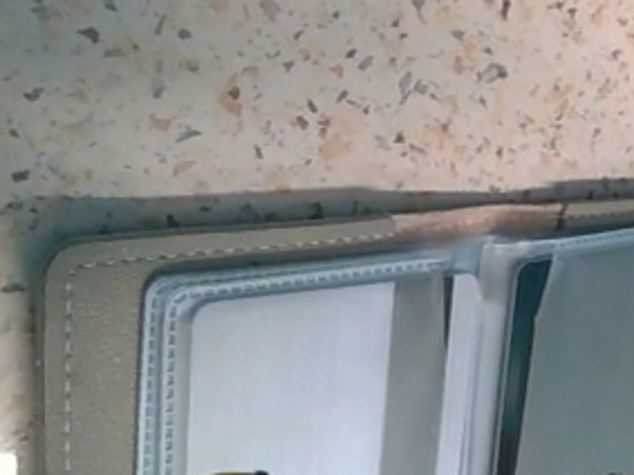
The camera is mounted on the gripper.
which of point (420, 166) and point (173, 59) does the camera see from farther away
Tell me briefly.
Point (420, 166), I'd say.
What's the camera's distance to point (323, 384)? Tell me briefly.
14.4 centimetres, roughly.
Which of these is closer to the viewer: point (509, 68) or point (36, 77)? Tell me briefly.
point (36, 77)
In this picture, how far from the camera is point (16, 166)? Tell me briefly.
Its depth is about 12.4 centimetres.
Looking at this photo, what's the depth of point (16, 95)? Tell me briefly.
About 12.1 centimetres from the camera.
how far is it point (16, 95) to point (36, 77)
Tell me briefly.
About 0.4 centimetres, straight-line.
